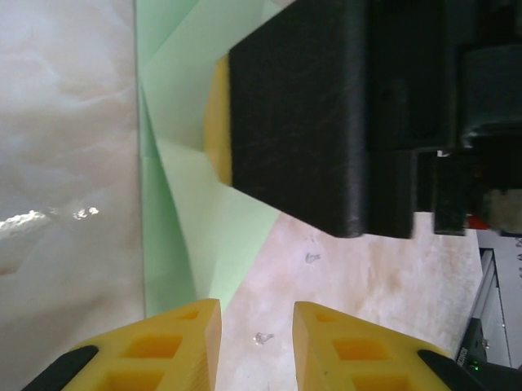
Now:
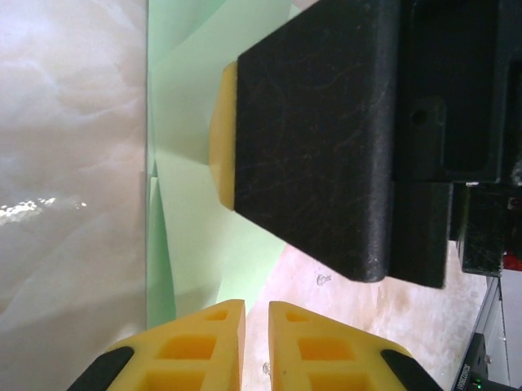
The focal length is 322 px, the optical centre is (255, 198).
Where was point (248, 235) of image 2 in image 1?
[237, 213]
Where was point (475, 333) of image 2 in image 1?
[471, 318]
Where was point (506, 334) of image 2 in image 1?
[505, 320]
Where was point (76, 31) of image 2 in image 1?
[72, 27]
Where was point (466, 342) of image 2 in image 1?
[462, 327]
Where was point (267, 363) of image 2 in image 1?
[260, 334]
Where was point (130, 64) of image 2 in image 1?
[121, 57]
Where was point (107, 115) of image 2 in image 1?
[102, 101]
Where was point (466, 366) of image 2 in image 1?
[463, 349]
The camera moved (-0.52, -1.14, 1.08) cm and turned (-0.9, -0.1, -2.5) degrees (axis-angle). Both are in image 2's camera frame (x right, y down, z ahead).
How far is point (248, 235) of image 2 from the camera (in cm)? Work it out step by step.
In image 1: (237, 213)
Lens distortion: small
With the camera's turn undone = (237, 213) rotated by (0.9, 0.1, 2.5) degrees = (237, 207)
Shift in y = 207 - 235 = -28 px
Pixels from centre = 207 - 198 = 9 px
Depth = (focal length * move down - pixels from centre * move ahead) / shift = (322 * (-1.14) - 9 * 1.08) / (-28) = (-367.08 - 9.72) / (-28) = -376.8 / (-28) = 13.5 cm
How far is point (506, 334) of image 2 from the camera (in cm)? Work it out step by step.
In image 1: (505, 320)
Lens distortion: small
With the camera's turn undone = (505, 320) rotated by (0.9, 0.1, 2.5) degrees = (499, 325)
Shift in y = 325 - 334 = -9 px, too small to triangulate
Estimated depth ≈ 58.5 cm
